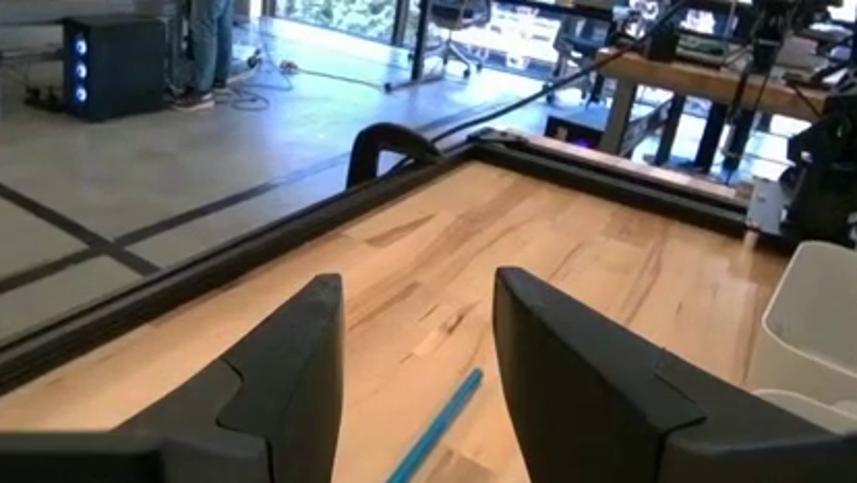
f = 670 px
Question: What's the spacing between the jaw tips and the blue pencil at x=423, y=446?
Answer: 26.4 centimeters

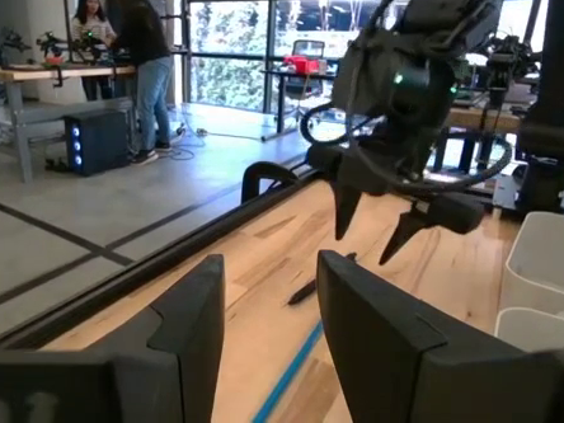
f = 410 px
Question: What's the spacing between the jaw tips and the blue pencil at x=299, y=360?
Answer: 26.5 centimeters

